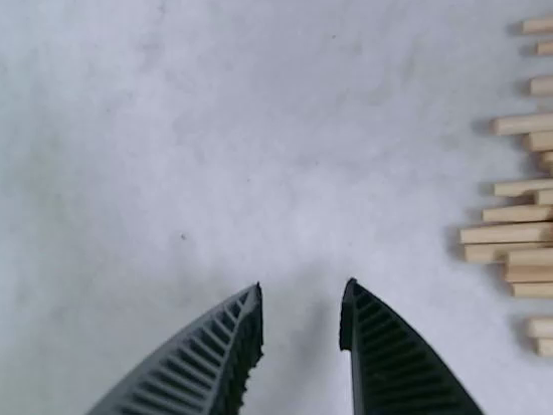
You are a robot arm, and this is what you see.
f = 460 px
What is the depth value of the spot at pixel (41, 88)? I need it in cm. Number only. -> 14.8
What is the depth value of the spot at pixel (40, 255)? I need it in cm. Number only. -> 14.1
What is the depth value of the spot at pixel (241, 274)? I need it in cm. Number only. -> 13.2
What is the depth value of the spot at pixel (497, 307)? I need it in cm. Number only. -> 12.2
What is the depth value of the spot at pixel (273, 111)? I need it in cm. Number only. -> 13.6
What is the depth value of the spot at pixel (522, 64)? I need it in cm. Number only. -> 12.7
